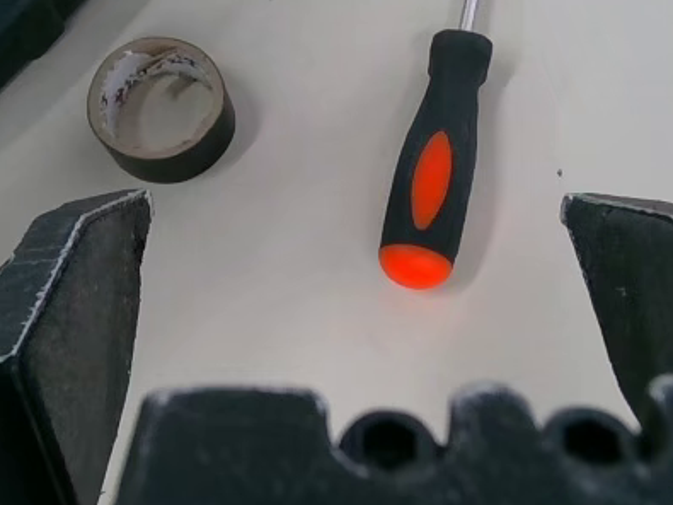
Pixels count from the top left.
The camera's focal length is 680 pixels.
distance camera the point at (12, 65)
(in cm)
The point at (12, 65) lies at roughly 24.9 cm from the camera.
How far off is the point at (295, 120) from whoever took this picture, in cm?
From the lens, the point at (295, 120) is about 24.5 cm away.
Quick sanity check: the point at (356, 255) more than 10 cm out from the camera?
Yes.
Is the point at (99, 118) nearer to the camera than the point at (69, 480), or the other way round?
When the point at (69, 480) and the point at (99, 118) are compared by distance to the camera, the closer is the point at (69, 480).
depth from camera for the point at (627, 159)
(in cm)
The camera depth at the point at (627, 159) is 23.0 cm.
need distance the point at (268, 12) to the point at (295, 120)
(in cm)
The distance from the point at (268, 12) to the point at (295, 120) is 5.2 cm.
